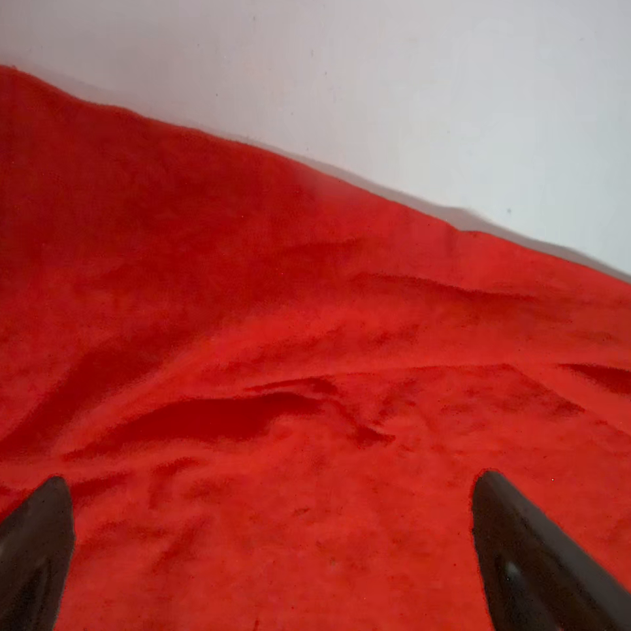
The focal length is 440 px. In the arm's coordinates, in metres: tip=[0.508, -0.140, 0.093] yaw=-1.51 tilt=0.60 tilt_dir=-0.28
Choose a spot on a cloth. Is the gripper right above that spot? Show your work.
Cloth: at (191, 329)
Going straight down, the gripper lands at: (216, 417)
Gap right in the picture ≈ -0.010 m
Gap up in the picture ≈ 0.032 m
Picture right, in the arm's axes = (cos(yaw), sin(yaw)) = (cos(-1.51), sin(-1.51)) = (0.061, -0.998)
Picture up, in the arm's axes = (-sin(yaw), cos(yaw)) = (0.998, 0.061)
Move = gap right · picture right + gap up · picture up = -0.010 · (0.061, -0.998) + 0.032 · (0.998, 0.061) = (0.031, 0.012) m
Goal = tip + move = (0.508, -0.140) + (0.031, 0.012) = (0.539, -0.128) m
Length of the move = √(0.031² + 0.012²) = 0.033 m
Lined up (within 0.02 m)? 0.033 ≥ 0.02, so no
